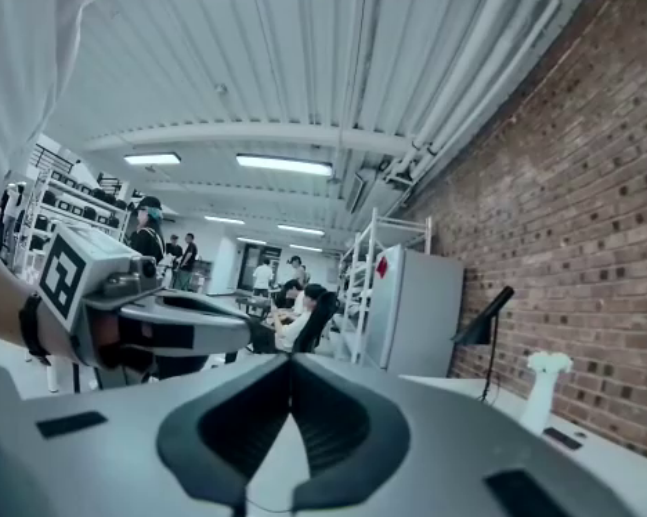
Question: Looking at this photo, is pixel (132, 148) or pixel (206, 104) farther from where the picture was taken? Reply in plain English.
Answer: Pixel (132, 148) is the farther one.

Question: Looking at this photo, is pixel (191, 212) or pixel (420, 166) farther from where the picture was taken? Reply in plain English.
Answer: Pixel (191, 212) is the farther one.

Question: Looking at this photo, is pixel (133, 320) or pixel (232, 174) farther from where the picture was taken? Reply in plain English.
Answer: Pixel (232, 174) is the farther one.

Question: Work out how far pixel (326, 91) is from the camera's viewpoint. Reply in plain English.
Answer: The camera is 1.66 meters from pixel (326, 91).

